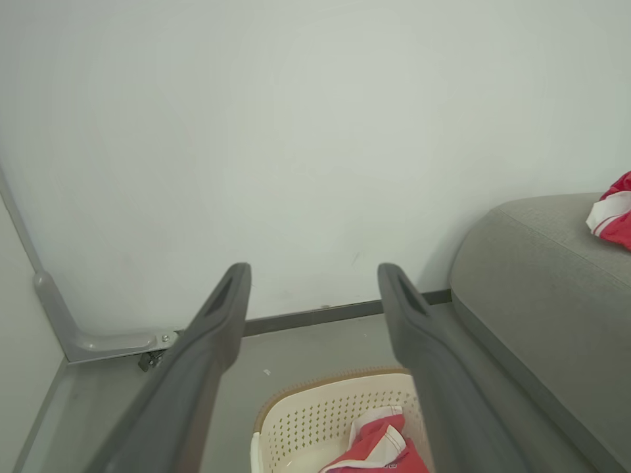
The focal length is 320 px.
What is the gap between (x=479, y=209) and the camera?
2.479 feet

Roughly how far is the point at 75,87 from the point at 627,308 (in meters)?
0.84

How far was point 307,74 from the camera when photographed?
1.702ft

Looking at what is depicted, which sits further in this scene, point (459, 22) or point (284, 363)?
point (284, 363)

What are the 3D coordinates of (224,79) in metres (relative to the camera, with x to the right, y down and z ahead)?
(-0.141, -0.243, 0.494)

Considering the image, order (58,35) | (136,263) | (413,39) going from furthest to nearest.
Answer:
(136,263), (413,39), (58,35)

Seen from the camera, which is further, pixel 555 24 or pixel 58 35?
pixel 555 24

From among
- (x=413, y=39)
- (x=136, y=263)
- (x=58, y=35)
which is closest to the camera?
(x=58, y=35)

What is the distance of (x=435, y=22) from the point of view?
0.52 m

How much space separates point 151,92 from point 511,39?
0.63 m

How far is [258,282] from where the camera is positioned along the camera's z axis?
703 mm

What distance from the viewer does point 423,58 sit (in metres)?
0.55

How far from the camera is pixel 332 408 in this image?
0.52 meters

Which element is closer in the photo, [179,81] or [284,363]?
[179,81]

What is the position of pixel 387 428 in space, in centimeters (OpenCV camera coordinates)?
(10.7, 28.7, 48.1)

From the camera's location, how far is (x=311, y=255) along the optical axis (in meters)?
0.70

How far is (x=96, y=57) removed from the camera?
0.44 meters

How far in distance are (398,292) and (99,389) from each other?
0.76m

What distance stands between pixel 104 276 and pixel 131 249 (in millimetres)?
78

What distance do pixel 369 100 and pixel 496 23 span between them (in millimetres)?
264

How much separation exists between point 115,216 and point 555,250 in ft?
2.47

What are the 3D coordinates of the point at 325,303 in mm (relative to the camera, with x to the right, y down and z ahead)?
(24, 162, 787)

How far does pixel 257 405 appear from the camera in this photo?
24.32 inches
